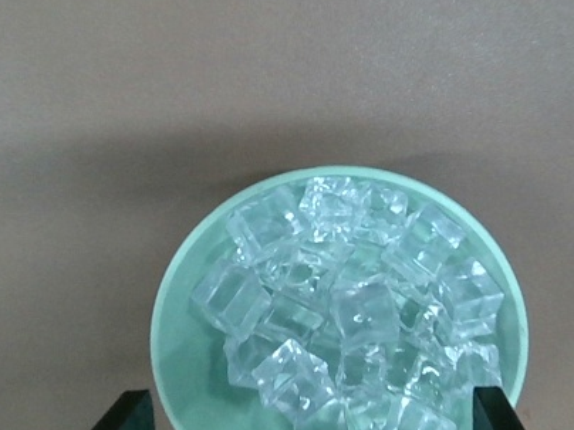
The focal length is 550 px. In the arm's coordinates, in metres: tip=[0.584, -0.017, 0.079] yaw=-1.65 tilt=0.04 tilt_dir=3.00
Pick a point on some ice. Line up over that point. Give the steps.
Ice: pixel (355, 318)
Going straight down, the gripper lands at: (320, 335)
Offset right in the picture ≈ 0.014 m
Offset up in the picture ≈ 0.006 m
Picture right, in the arm's axes = (cos(yaw), sin(yaw)) = (cos(-1.65), sin(-1.65)) = (-0.079, -0.997)
Picture up, in the arm's axes = (-sin(yaw), cos(yaw)) = (0.997, -0.079)
Move = offset right * picture right + offset up * picture up = 0.014 * (-0.079, -0.997) + 0.006 * (0.997, -0.079) = (0.005, -0.014) m
Target = tip + move = (0.584, -0.017) + (0.005, -0.014) = (0.589, -0.031) m
Distance to move = sqrt(0.005^2 + (-0.014)^2) = 0.015 m
Already lined up (within 0.02 m)? 0.015 < 0.02, so yes
